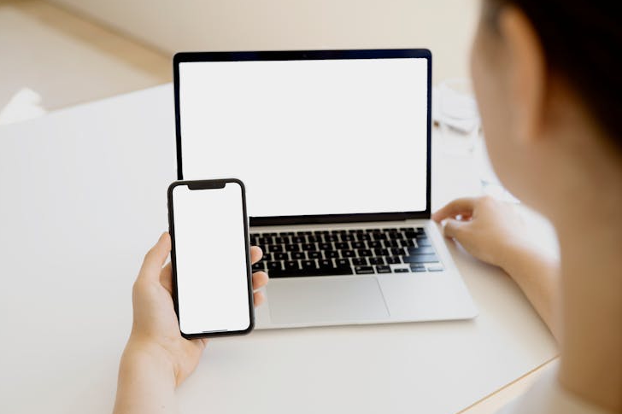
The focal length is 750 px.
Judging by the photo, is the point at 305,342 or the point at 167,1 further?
the point at 167,1

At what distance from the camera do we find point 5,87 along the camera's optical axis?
10.3 feet

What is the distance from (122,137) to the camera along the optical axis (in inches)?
51.7

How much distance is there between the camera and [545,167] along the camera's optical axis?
44cm

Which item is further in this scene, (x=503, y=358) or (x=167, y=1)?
(x=167, y=1)

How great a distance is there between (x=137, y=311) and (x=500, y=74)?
1.80ft

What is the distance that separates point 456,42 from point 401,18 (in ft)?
0.78

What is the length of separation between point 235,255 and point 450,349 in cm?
28

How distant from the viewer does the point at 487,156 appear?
506 mm

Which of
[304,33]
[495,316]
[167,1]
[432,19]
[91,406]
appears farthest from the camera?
[167,1]

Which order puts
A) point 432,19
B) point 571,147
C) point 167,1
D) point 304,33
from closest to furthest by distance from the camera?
point 571,147, point 432,19, point 304,33, point 167,1

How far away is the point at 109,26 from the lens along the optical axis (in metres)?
3.78

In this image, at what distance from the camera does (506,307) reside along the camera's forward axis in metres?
0.95

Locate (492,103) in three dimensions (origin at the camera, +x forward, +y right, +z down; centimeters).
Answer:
(46, 11, -6)

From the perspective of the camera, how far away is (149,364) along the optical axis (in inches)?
31.0

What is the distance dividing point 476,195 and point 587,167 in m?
0.82

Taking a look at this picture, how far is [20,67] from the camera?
10.9 ft

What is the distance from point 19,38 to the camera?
143 inches

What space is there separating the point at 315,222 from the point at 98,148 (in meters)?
0.44

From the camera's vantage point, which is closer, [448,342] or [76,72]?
[448,342]

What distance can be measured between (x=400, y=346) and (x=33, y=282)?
0.48 meters

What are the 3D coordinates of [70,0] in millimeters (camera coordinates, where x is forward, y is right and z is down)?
(3979, -1282, -1102)

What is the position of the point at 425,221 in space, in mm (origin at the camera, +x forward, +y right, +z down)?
(1095, 168, 21)
